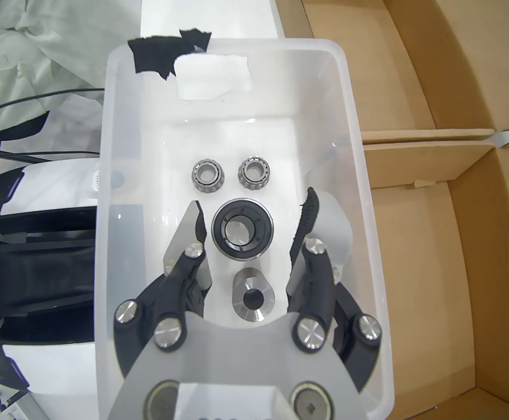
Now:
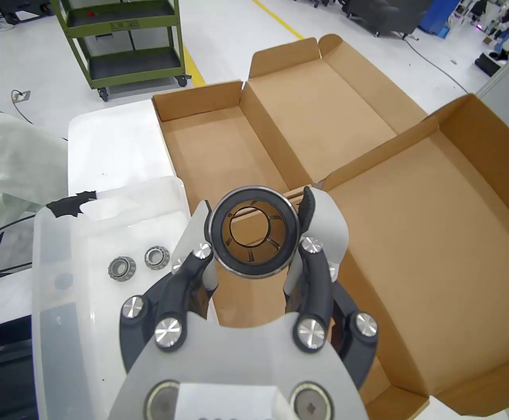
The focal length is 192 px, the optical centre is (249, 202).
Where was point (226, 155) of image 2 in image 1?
[359, 57]
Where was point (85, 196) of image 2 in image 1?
[191, 40]
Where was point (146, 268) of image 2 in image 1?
[237, 185]
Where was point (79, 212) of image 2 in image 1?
[171, 72]
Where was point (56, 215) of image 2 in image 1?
[137, 69]
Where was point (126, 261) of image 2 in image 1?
[217, 168]
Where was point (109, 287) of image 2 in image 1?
[189, 195]
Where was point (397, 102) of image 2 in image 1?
out of view
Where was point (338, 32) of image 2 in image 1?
out of view
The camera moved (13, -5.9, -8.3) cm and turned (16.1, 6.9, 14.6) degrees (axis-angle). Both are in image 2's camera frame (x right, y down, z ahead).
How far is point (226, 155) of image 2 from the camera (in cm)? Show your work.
Match in image 1: (359, 57)
Lens distortion: too large to triangulate
Depth by eye: about 41.7 cm
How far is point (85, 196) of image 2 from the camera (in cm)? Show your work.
Match in image 1: (191, 40)
Lens distortion: too large to triangulate
Depth by eye: about 24.8 cm
